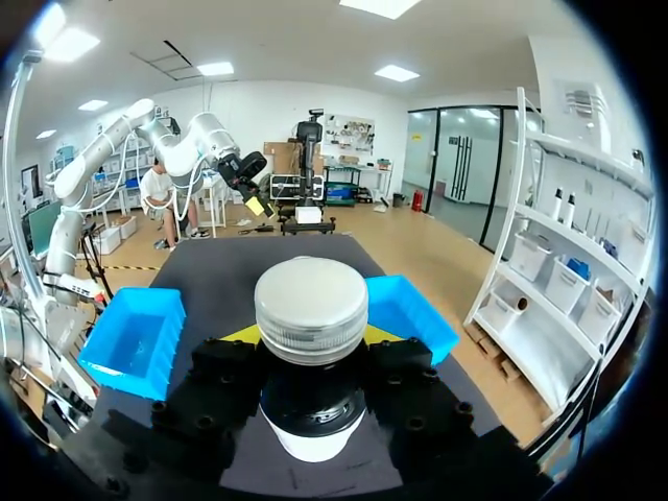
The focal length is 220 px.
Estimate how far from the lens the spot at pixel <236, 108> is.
The camera is 352.9cm from the spot at pixel <236, 108>.

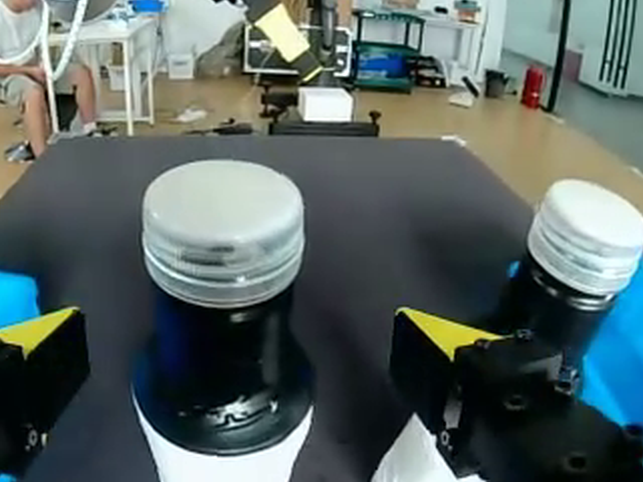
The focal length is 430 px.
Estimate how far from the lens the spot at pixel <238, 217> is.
The camera is 9.1cm from the spot at pixel <238, 217>.

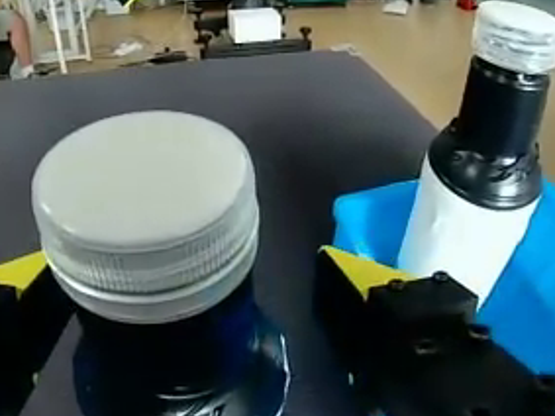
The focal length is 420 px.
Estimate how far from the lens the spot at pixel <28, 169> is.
The camera is 37.1cm from the spot at pixel <28, 169>.

